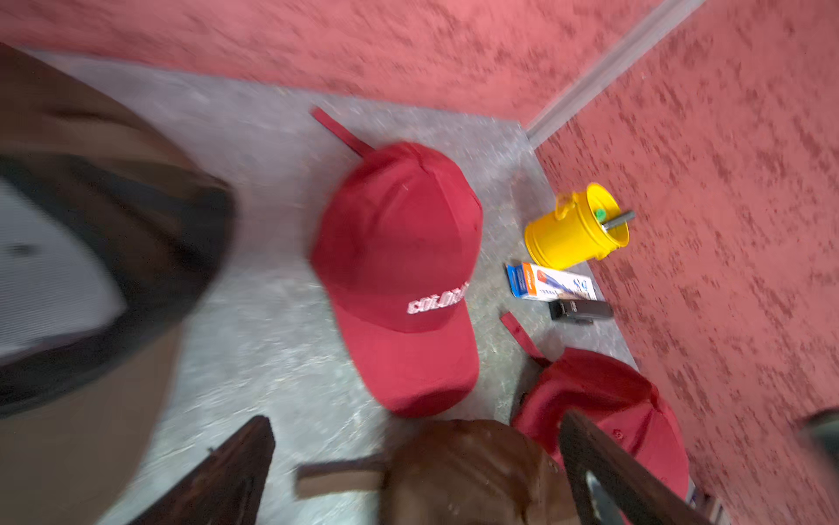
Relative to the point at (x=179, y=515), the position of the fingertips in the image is higher.
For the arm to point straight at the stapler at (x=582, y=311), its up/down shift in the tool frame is 18.0 cm down.
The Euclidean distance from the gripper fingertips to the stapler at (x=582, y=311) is 43.7 cm.
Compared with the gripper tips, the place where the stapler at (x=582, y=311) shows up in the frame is higher.
